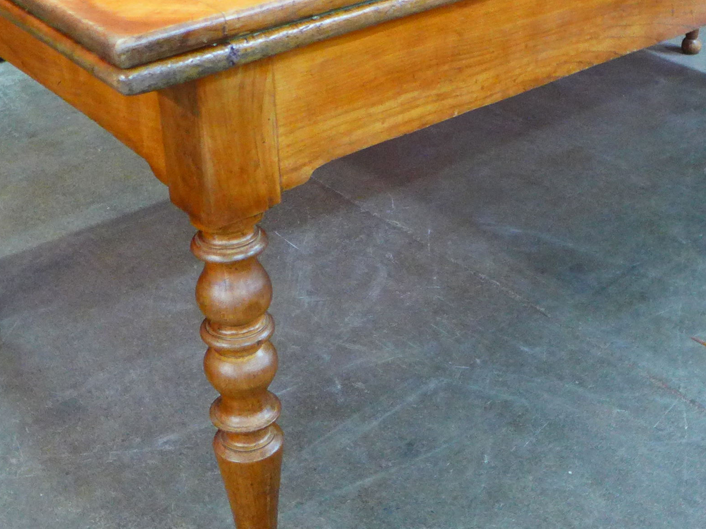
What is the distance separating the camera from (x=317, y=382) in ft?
6.55

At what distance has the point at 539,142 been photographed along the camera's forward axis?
8.89ft

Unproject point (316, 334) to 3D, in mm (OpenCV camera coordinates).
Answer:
(-61, 120, 2108)

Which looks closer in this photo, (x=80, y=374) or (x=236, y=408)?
(x=236, y=408)

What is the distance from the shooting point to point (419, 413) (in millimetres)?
1911

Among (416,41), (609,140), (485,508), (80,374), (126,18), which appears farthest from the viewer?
(609,140)

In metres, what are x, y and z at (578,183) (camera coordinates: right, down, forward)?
(0.49, -0.17, 2.53)

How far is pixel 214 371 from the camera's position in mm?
1353

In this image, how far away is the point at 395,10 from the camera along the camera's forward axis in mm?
1190

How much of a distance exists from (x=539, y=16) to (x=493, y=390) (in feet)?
2.50

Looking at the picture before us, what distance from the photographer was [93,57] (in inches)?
42.7

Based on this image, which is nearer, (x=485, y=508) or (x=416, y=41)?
(x=416, y=41)

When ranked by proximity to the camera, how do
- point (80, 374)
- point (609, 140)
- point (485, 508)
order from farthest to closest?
point (609, 140), point (80, 374), point (485, 508)

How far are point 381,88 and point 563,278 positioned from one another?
1.03 metres

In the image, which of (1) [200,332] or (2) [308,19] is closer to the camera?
(2) [308,19]

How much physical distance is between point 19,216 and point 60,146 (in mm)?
319

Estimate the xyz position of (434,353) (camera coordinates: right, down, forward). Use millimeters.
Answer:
(141, 151, 2037)

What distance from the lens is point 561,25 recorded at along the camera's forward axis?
140 centimetres

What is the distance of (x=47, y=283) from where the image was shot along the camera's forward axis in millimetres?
2280

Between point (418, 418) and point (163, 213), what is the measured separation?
0.85 metres

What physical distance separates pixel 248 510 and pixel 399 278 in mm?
861

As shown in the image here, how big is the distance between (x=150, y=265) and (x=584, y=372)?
0.86 m

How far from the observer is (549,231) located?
2.36 metres
